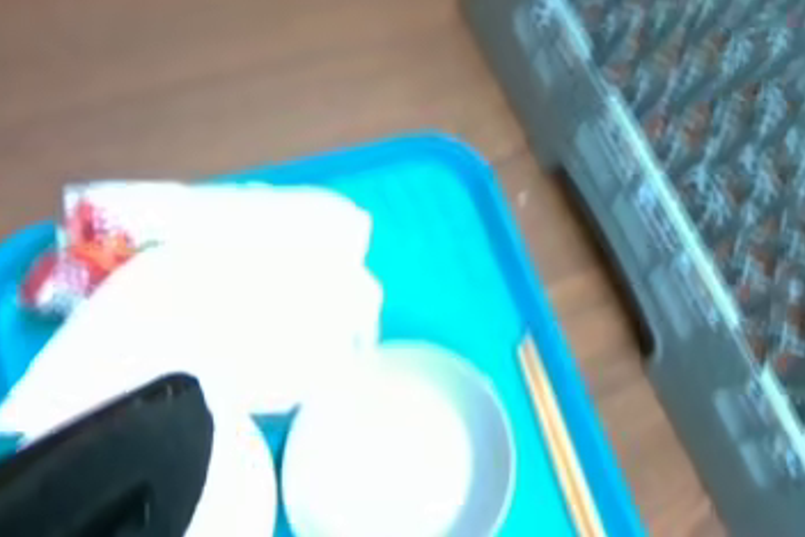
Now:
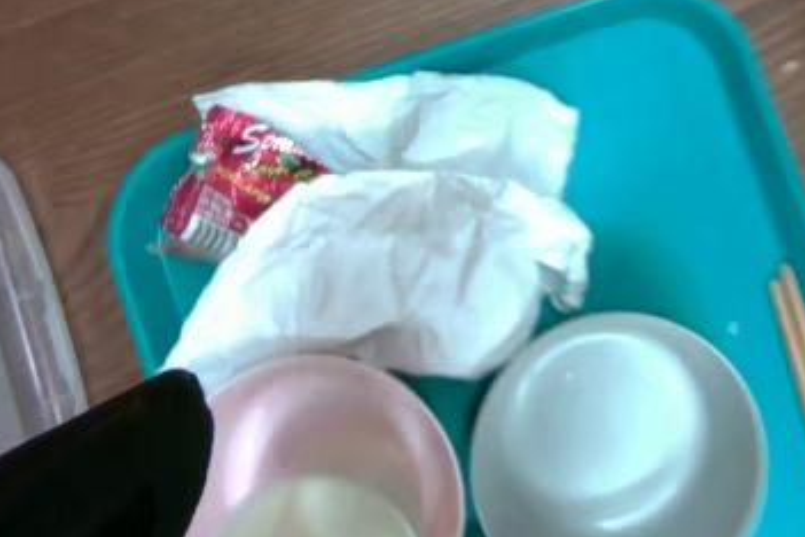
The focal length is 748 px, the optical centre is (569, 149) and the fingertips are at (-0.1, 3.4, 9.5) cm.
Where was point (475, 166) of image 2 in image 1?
[293, 245]
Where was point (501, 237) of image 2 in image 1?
[312, 293]
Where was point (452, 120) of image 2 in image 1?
[274, 214]
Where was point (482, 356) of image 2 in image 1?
[292, 392]
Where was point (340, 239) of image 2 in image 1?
[182, 293]
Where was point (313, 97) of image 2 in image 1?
[162, 193]
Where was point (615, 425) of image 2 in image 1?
[403, 460]
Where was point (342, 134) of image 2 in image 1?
[185, 223]
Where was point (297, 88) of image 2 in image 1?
[149, 186]
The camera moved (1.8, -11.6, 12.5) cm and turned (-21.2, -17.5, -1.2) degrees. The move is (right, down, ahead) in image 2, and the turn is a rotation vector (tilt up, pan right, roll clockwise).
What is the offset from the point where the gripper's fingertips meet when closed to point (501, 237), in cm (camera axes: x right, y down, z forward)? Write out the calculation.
Same point in image 1: (312, 293)
Lens distortion: small
Corrected for the turn = (312, 293) rotated by (21.2, 17.5, 1.2) degrees = (552, 8)
Parallax in y = 8 − 237 = -229 px
Pixels from centre = 8 − 149 = -141 px
Depth = (focal length × move down − pixels from centre × move ahead) ÷ parallax = (748 × (-11.6) − (-141) × 12.5) ÷ (-229) = (-8676.8 − (-1762.5)) ÷ (-229) = -6914.3 ÷ (-229) = 30.2 cm
Right of the camera = (x − centre x) × depth ÷ focal length = (501 − 569) × 30.2 ÷ 748 = -2.7 cm
Down from the camera = (y − centre y) × depth ÷ focal length = (237 − 149) × 30.2 ÷ 748 = 3.6 cm
Offset = (right, down, depth) − fingertips = (-2.7, 3.6, 30.2) − (-0.1, 3.4, 9.5) = (-2.6, 0.2, 20.7) cm
If I closed now, would that point be between the fingertips? no
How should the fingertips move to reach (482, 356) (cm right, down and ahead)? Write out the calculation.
Same point in image 1: (292, 392)
Lens distortion: small
Corrected for the turn = (292, 392) rotated by (21.2, 17.5, 1.2) degrees = (539, 97)
Parallax in y = 97 − 356 = -259 px
Pixels from centre = 97 − 149 = -52 px
Depth = (focal length × move down − pixels from centre × move ahead) ÷ parallax = (748 × (-11.6) − (-52) × 12.5) ÷ (-259) = (-8676.8 − (-650)) ÷ (-259) = -8026.8 ÷ (-259) = 31.0 cm
Right of the camera = (x − centre x) × depth ÷ focal length = (482 − 569) × 31.0 ÷ 748 = -3.6 cm
Down from the camera = (y − centre y) × depth ÷ focal length = (356 − 149) × 31.0 ÷ 748 = 8.6 cm
Offset = (right, down, depth) − fingertips = (-3.6, 8.6, 31.0) − (-0.1, 3.4, 9.5) = (-3.5, 5.2, 21.5) cm
If I closed now, would that point be between the fingertips? no
